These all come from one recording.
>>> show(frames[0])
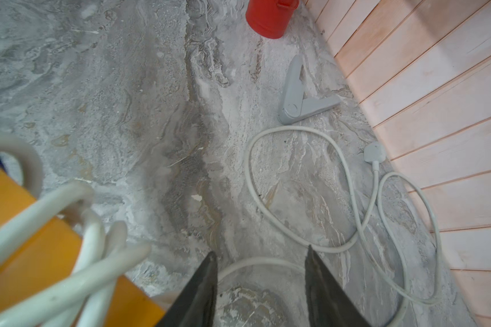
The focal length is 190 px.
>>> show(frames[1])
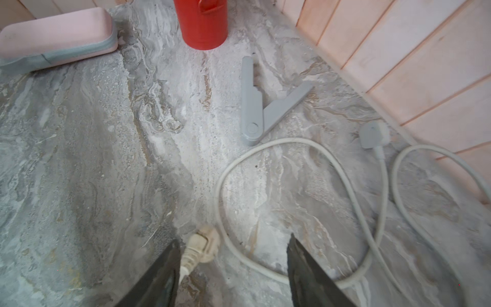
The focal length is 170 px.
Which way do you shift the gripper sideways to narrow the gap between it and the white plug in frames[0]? Right.
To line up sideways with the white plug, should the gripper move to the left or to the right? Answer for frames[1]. Right.
